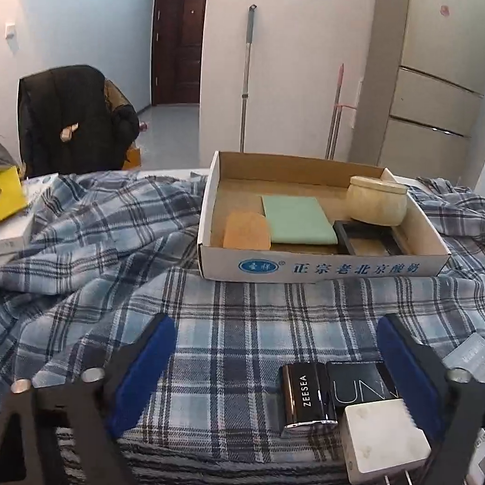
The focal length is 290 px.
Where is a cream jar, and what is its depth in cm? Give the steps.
Pixel: (375, 202)
Opposite edges: (374, 224), (378, 178)
Apparent size = sqrt((378 - 374)^2 + (224 - 178)^2) = 46 px
Real size ≈ 5.0 cm
Distance from the camera = focal length * real size / apparent size = 290 * 5.0 / 46 = 31.5 cm
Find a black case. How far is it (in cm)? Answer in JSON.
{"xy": [308, 399], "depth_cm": 14.0}
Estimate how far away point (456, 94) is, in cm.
105.4
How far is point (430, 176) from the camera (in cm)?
134.5
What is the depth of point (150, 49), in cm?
321.0
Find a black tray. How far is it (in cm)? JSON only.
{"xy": [372, 243], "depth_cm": 30.0}
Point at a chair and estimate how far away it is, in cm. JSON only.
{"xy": [67, 119], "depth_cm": 98.3}
